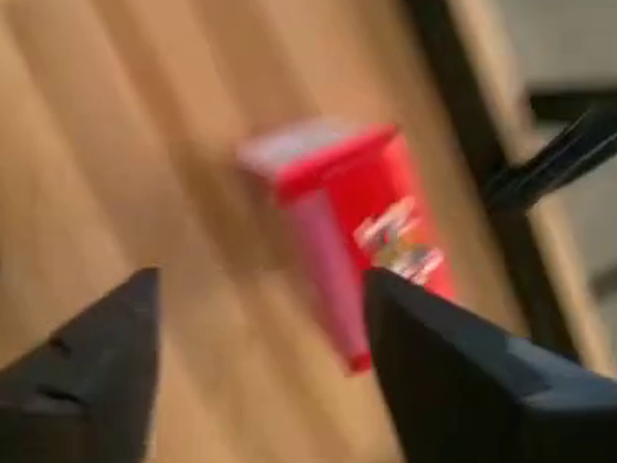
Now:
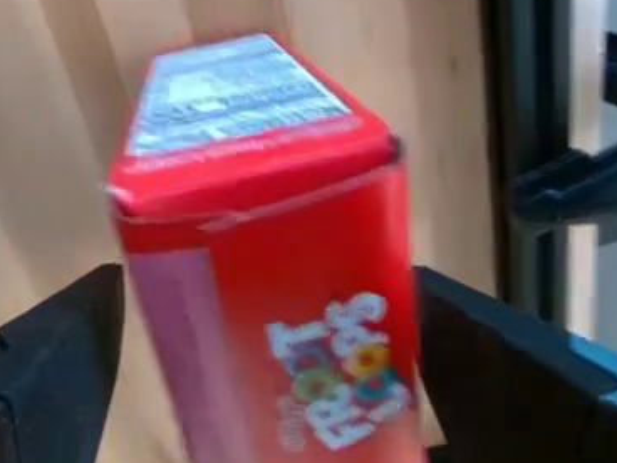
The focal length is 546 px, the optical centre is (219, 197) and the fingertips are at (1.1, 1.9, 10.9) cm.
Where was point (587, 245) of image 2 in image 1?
[552, 221]
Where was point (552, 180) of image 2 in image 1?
[511, 176]
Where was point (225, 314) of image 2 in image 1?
[338, 220]
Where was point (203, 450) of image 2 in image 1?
[333, 301]
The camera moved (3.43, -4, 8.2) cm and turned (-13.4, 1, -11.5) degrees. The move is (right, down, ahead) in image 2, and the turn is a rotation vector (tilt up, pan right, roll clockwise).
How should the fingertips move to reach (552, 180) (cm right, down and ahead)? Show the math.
Match in image 1: (511, 176)
Lens distortion: small
Corrected for the turn = (511, 176) rotated by (13.4, -1, 11.5) degrees = (517, 106)
Shift in y = 106 - 180 = -74 px
Pixels from centre = 106 - 197 = -91 px
Depth = (focal length * move down - pixels from centre * move ahead) / shift = (546 * (-4) - (-91) * 8.2) / (-74) = (-2184 - (-746.2)) / (-74) = -1437.8 / (-74) = 19.4 cm
Right of the camera = (x - centre x) * depth / focal length = (552 - 219) * 19.4 / 546 = 11.8 cm
Down from the camera = (y - centre y) * depth / focal length = (180 - 197) * 19.4 / 546 = -0.6 cm
Offset = (right, down, depth) - fingertips = (11.8, -0.6, 19.4) - (1.1, 1.9, 10.9) = (10.7, -2.5, 8.5) cm
Would closing now pinch that exact spot? no
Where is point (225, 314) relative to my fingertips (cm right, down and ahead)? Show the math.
Match in image 1: (338, 220)
Lens distortion: small
Corrected for the turn = (338, 220) rotated by (13.4, -1, 11.5) degrees = (335, 115)
Shift in y = 115 - 314 = -199 px
Pixels from centre = 115 - 197 = -82 px
Depth = (focal length * move down - pixels from centre * move ahead) / shift = (546 * (-4) - (-82) * 8.2) / (-199) = (-2184 - (-672.4)) / (-199) = -1511.6 / (-199) = 7.6 cm
Right of the camera = (x - centre x) * depth / focal length = (225 - 219) * 7.6 / 546 = 0.1 cm
Down from the camera = (y - centre y) * depth / focal length = (314 - 197) * 7.6 / 546 = 1.6 cm
Offset = (right, down, depth) - fingertips = (0.1, 1.6, 7.6) - (1.1, 1.9, 10.9) = (-1.0, -0.3, -3.3) cm
Would closing now pinch that exact spot? maybe
